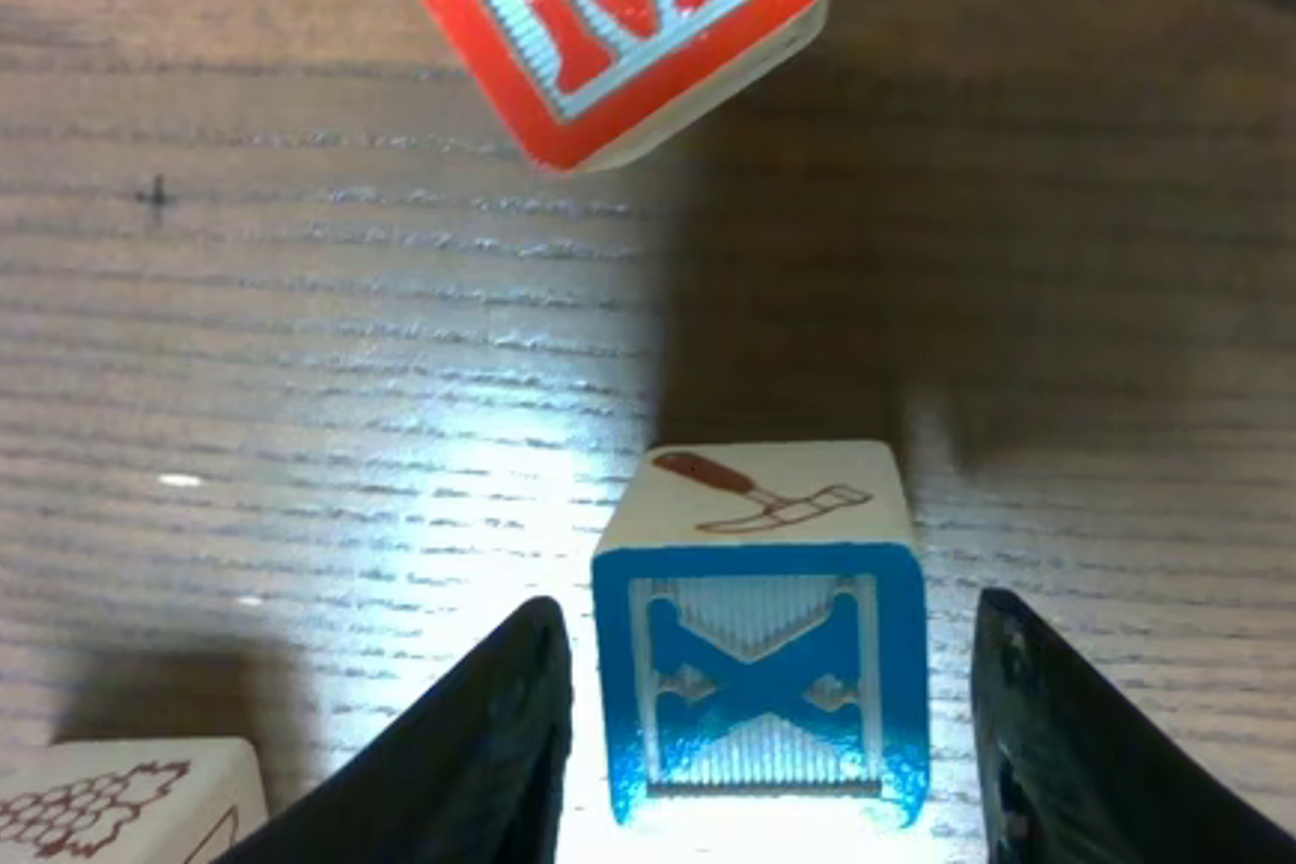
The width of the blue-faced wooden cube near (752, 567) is 0.028 m.
